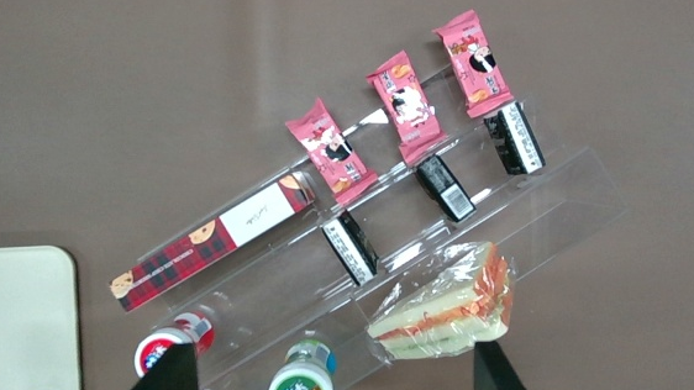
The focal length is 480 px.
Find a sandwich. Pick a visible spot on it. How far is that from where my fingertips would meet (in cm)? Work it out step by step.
Where the fingertips would meet: pixel (339, 346), depth ≈ 15.5 cm
Sandwich: pixel (461, 309), depth ≈ 39.6 cm
Ahead = object depth - fingertip depth = 39.6 - 15.5 = 24.1 cm
Right of the fingertips ≈ 8.6 cm
Down from the fingertips ≈ 5.1 cm
Straight-line distance = sqrt(ahead^2 + right^2 + down^2) = sqrt(24.1^2 + 8.6^2 + 5.1^2) = 26.1 cm
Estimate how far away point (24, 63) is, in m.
0.637
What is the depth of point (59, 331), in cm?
62.8
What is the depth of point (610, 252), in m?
0.637
